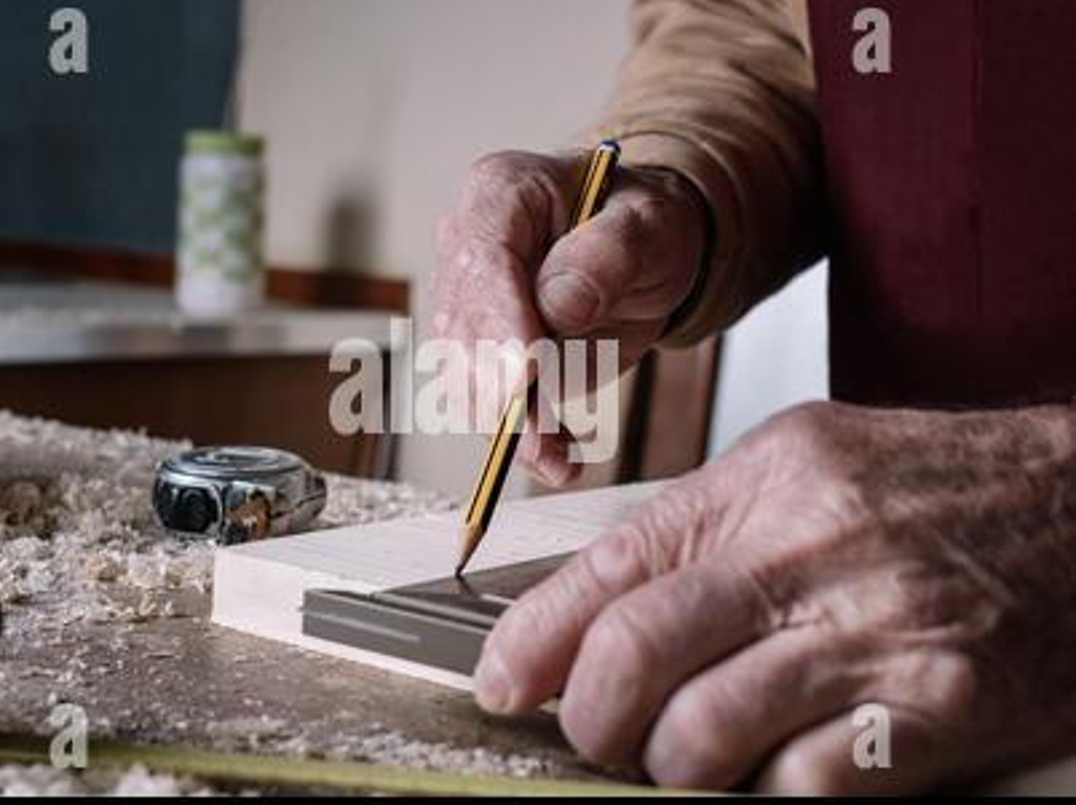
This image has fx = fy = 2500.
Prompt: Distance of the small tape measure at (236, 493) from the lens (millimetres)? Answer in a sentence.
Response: The camera is separated from the small tape measure at (236, 493) by 1016 mm.

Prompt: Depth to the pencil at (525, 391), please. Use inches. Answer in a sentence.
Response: From the viewpoint of this photo, the pencil at (525, 391) is 35.5 in away.

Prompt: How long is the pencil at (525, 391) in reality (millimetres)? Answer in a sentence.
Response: The longest visible dimension of the pencil at (525, 391) is 165 mm.

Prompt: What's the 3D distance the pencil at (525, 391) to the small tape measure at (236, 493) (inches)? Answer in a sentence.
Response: The actual distance between the pencil at (525, 391) and the small tape measure at (236, 493) is close to 6.6 in.

